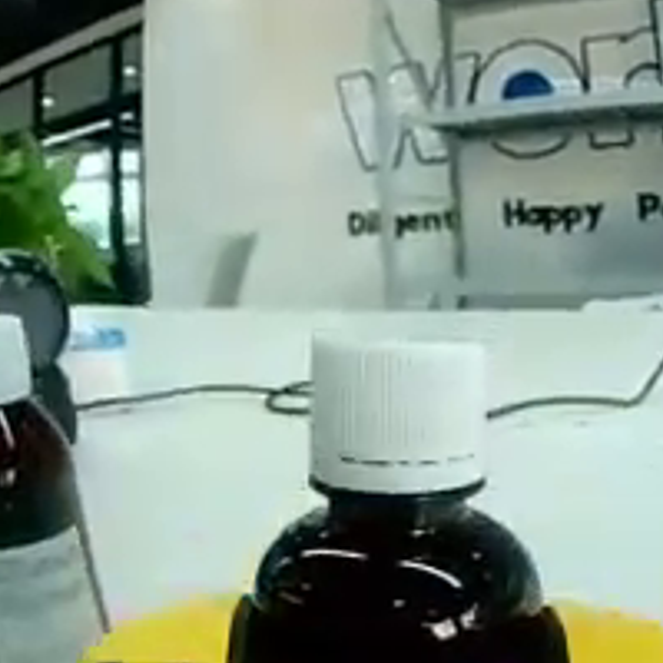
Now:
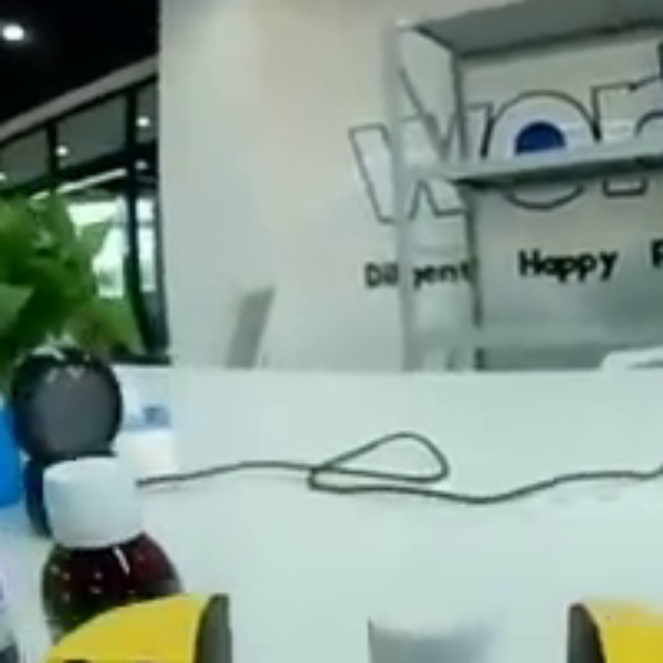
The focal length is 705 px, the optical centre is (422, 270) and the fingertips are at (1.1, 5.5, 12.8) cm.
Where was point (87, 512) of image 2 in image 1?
out of view
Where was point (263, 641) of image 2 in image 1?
[217, 563]
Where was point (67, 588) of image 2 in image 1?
out of view
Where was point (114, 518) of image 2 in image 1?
[5, 385]
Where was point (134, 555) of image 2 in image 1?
[19, 422]
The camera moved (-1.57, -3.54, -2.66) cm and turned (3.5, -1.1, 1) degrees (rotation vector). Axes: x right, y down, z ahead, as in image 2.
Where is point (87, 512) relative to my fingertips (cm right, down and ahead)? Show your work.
In image 1: out of view, so can't triangulate
Estimated depth ≈ 18.3 cm
Right of the camera ≈ -9.9 cm
Down from the camera ≈ 7.2 cm
Offset = (right, down, depth) - fingertips = (-9.9, 7.2, 18.3) - (1.1, 5.5, 12.8) = (-11.0, 1.7, 5.5) cm
Between the fingers? no
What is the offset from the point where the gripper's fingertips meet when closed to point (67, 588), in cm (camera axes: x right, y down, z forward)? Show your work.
In image 1: out of view, so can't triangulate
Estimated depth ≈ 17.8 cm
Right of the camera ≈ -10.8 cm
Down from the camera ≈ 9.6 cm
Offset = (right, down, depth) - fingertips = (-10.8, 9.6, 17.8) - (1.1, 5.5, 12.8) = (-11.9, 4.1, 5.0) cm
Between the fingers? no
